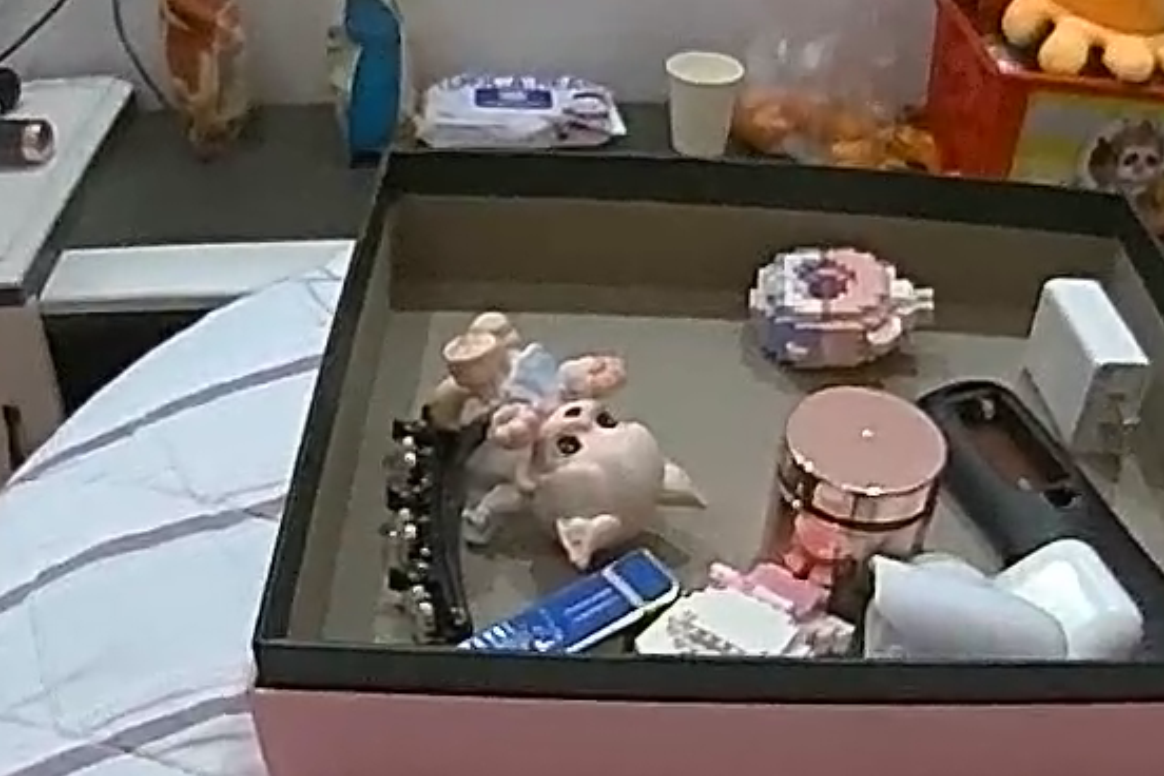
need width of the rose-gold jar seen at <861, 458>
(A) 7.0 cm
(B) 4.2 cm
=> (B) 4.2 cm
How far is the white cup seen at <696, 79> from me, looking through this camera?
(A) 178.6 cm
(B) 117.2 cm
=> (B) 117.2 cm
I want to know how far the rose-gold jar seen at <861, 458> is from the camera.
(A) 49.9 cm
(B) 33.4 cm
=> (B) 33.4 cm
